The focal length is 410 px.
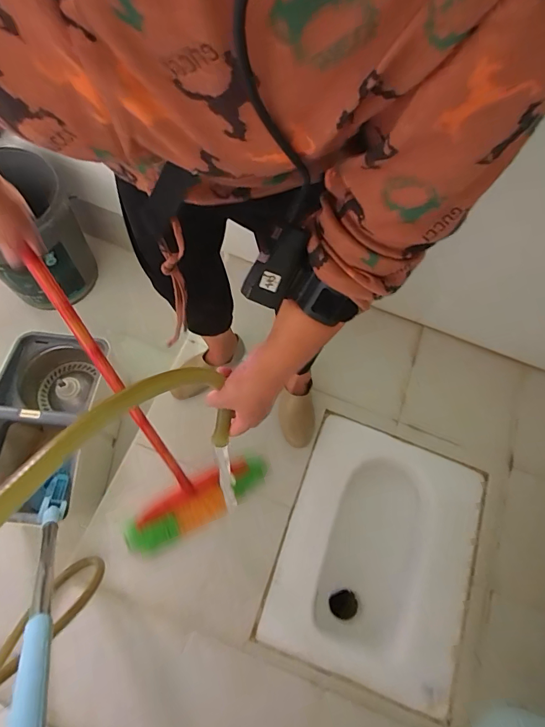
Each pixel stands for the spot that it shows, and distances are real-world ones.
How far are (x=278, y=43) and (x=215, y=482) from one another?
86.7cm

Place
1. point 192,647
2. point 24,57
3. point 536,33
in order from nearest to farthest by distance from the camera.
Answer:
point 536,33, point 24,57, point 192,647

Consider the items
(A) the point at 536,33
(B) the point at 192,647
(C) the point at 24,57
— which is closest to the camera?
(A) the point at 536,33

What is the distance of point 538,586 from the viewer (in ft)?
3.02

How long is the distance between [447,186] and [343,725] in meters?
0.97

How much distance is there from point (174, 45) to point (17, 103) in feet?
0.35

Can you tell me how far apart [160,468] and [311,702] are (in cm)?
54.8

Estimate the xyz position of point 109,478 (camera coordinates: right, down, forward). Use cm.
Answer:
(-37.5, 26.4, 92.7)

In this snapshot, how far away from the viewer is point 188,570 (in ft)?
2.79

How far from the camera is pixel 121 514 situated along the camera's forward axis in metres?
0.89

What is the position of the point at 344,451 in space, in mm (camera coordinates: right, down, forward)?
(180, 220, 1016)

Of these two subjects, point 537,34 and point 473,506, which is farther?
point 473,506

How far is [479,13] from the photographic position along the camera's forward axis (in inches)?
5.64

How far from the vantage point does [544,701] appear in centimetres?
82.9

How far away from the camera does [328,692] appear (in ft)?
2.65

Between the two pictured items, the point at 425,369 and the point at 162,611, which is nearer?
the point at 162,611

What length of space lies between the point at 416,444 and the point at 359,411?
16.3cm

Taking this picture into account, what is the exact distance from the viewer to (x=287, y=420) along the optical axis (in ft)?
3.19

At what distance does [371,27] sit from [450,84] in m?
0.04

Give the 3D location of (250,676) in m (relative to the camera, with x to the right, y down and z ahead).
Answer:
(-0.043, 0.616, 0.802)

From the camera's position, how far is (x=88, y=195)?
1.13m

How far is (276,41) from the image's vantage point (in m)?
0.17

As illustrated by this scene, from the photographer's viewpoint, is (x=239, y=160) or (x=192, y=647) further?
(x=192, y=647)
